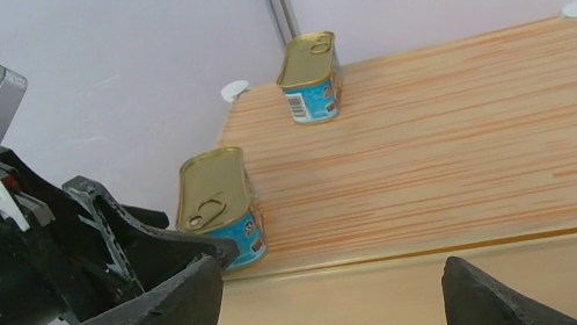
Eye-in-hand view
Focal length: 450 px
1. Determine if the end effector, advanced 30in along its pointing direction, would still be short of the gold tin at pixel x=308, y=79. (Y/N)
N
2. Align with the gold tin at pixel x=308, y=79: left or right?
Left
